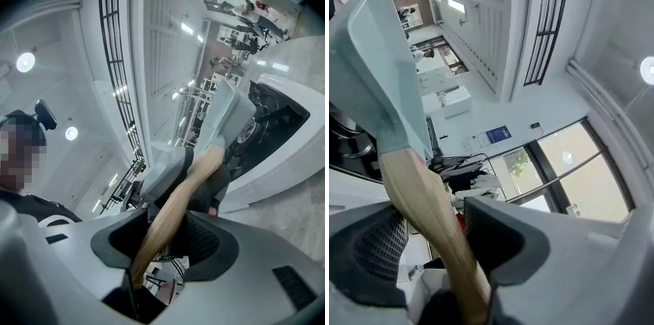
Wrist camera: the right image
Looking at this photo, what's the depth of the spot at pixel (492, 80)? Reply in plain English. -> Depth: 3.1 metres.
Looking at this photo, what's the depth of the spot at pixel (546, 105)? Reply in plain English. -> Depth: 3.3 metres.
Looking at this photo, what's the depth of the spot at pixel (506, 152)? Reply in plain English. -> Depth: 2.9 metres.
